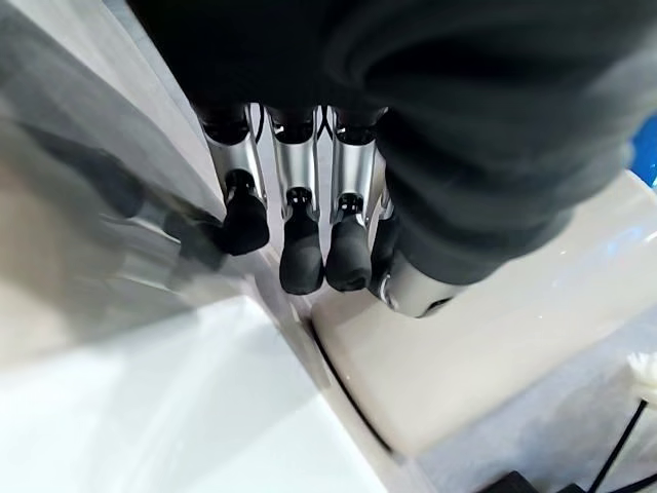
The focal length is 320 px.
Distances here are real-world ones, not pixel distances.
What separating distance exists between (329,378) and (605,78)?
11.1cm

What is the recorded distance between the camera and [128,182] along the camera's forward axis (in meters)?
0.081

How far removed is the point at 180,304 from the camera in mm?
70

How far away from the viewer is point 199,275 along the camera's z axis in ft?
0.281

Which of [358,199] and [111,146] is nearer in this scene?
[111,146]

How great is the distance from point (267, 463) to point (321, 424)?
0.079ft

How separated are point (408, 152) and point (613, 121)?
30 mm

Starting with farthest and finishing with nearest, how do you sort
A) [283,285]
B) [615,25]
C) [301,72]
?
[283,285] > [301,72] > [615,25]

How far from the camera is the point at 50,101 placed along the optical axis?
0.070 m

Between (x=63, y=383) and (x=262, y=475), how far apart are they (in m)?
0.043

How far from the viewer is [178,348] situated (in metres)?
0.062

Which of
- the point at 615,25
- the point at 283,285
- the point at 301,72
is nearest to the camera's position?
the point at 615,25

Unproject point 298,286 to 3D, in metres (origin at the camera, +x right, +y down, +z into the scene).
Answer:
(-0.013, 0.007, 0.110)

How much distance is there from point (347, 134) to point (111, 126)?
0.231 feet

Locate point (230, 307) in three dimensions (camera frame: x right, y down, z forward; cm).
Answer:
(-2.9, 1.2, 8.8)

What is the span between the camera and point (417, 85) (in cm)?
5.1

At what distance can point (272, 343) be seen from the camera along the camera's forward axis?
0.094 meters

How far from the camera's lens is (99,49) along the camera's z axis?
0.122 m

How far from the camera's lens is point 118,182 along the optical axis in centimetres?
7.7

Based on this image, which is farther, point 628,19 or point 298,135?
point 298,135

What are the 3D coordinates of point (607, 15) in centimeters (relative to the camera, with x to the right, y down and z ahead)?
(3.0, -2.8, 3.5)

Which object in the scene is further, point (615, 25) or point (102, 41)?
point (102, 41)

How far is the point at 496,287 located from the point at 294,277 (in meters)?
0.098
